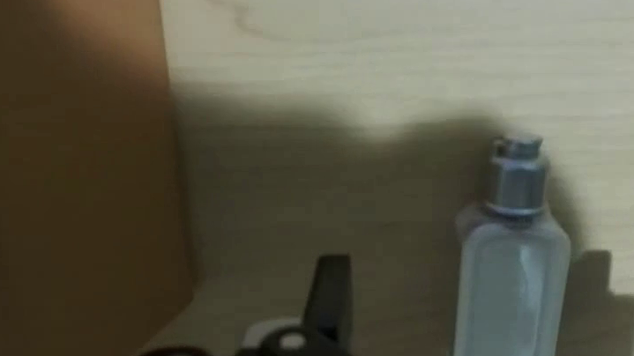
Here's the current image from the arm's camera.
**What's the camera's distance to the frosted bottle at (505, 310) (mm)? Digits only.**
178

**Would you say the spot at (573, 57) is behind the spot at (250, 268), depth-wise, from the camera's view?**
no

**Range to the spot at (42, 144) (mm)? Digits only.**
148

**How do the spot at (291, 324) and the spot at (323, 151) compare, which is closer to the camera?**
spot at (291, 324)

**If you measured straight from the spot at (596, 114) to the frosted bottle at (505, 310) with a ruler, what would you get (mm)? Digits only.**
63

